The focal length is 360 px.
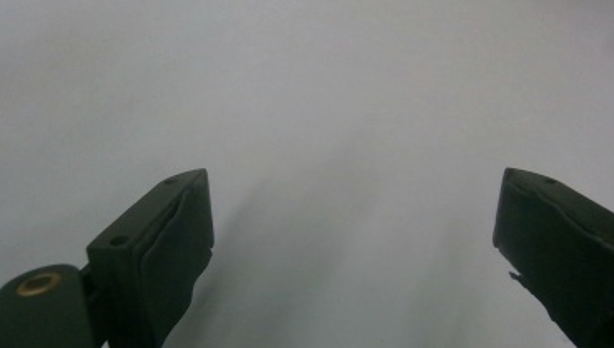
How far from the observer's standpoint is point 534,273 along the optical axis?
7.9 centimetres

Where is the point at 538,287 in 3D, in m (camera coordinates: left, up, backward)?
(-0.051, -0.025, -0.079)

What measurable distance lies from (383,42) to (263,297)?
5.08 inches

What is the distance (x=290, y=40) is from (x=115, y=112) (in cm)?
7.9

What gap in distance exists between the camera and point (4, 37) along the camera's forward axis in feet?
0.45

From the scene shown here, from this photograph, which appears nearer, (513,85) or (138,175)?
(138,175)

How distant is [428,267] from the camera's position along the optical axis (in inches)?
5.62

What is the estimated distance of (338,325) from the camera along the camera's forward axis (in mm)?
129

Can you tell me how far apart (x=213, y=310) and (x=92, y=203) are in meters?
0.06

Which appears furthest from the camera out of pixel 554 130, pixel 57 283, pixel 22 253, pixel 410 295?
pixel 554 130

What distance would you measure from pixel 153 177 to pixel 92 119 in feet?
0.10

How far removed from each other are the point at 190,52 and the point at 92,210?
7.3 centimetres

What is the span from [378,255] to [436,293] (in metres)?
0.03

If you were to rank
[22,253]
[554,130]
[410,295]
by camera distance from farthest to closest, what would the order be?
[554,130] > [410,295] > [22,253]

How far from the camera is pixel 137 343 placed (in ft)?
0.22

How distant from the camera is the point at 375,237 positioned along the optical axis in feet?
0.47

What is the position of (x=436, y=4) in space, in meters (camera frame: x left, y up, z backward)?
(-0.071, 0.093, -0.192)

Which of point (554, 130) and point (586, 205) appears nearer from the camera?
point (586, 205)

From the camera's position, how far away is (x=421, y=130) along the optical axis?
0.535 ft

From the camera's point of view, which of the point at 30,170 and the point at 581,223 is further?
the point at 30,170

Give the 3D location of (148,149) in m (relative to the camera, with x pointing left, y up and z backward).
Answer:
(0.058, 0.009, -0.135)

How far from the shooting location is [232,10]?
0.533 ft

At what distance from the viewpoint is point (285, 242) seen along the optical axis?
135mm
